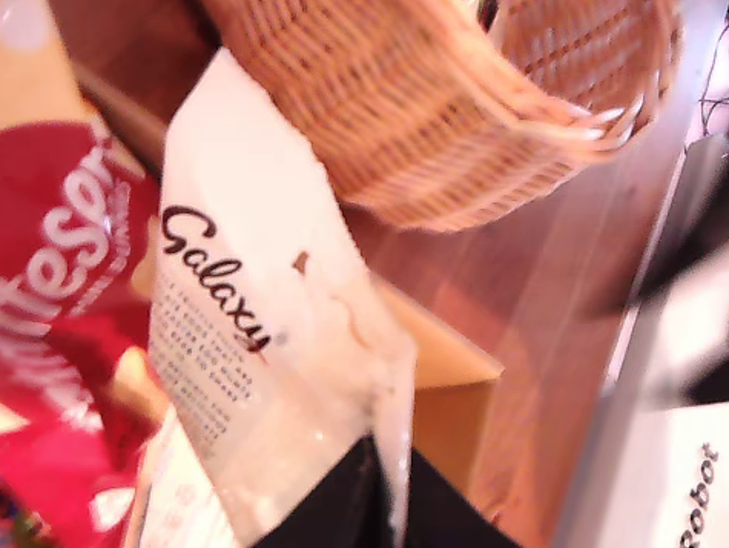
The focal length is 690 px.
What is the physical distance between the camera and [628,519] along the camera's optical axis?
405 millimetres

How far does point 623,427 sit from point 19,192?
372 mm

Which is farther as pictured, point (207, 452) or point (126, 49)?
point (126, 49)

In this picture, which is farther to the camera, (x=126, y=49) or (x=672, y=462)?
(x=672, y=462)

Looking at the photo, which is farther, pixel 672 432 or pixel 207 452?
pixel 672 432

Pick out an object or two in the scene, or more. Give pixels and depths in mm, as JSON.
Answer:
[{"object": "basket", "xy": [470, 128], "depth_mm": 237}, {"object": "red bag", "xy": [2, 316], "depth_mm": 171}]

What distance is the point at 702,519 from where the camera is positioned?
0.442 m

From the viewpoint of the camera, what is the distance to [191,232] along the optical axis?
132 millimetres

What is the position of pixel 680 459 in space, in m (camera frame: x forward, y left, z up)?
(0.443, -0.202, -0.119)

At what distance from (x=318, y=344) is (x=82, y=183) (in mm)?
100

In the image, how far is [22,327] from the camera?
0.175 meters

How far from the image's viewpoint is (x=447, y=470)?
0.269 metres

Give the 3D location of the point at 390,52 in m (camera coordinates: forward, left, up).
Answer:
(0.224, -0.008, 0.070)

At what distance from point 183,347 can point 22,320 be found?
0.064m

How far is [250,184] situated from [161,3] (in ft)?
0.650

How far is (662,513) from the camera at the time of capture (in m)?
0.421

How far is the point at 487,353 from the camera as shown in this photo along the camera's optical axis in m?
0.375

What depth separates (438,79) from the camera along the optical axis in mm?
224
